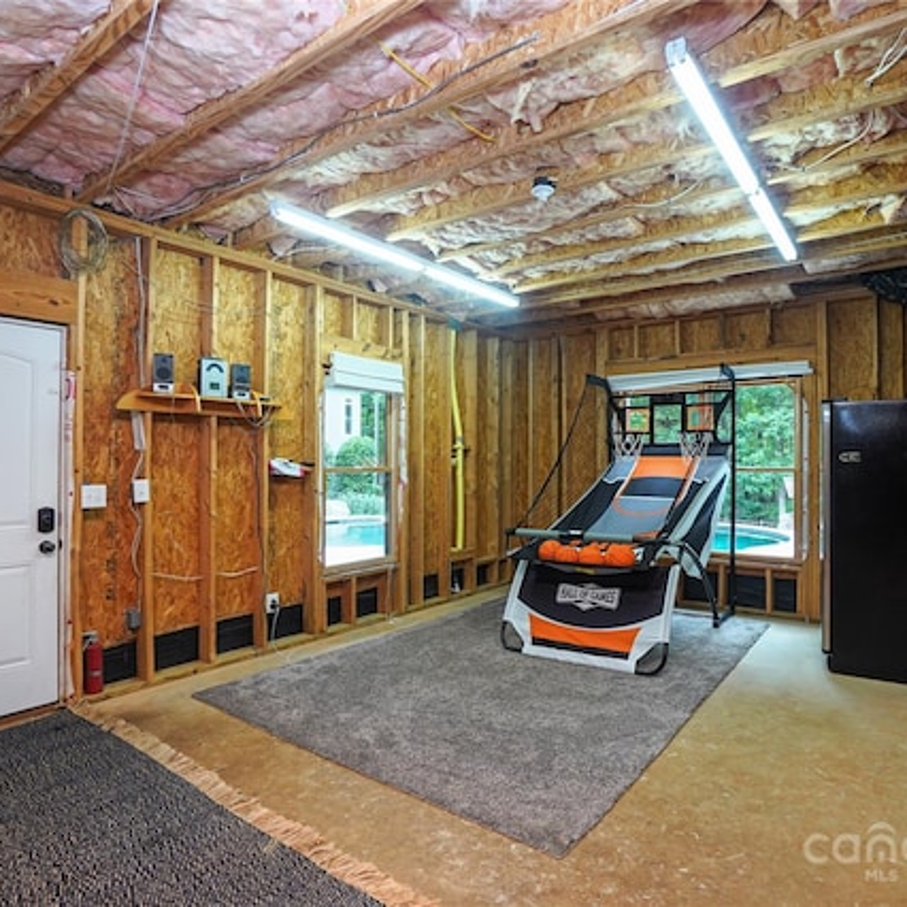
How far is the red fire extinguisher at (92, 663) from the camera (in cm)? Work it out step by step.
Opposite edges: (92, 631), (91, 696)
Real size ≈ 39.0 cm
Apparent size = √((92 − 91)² + (696 − 631)²) = 65 px
Focal length ≈ 630 px
Distance from the camera = focal length × real size ÷ apparent size = 630 × 39.0 ÷ 65 = 378.0 cm
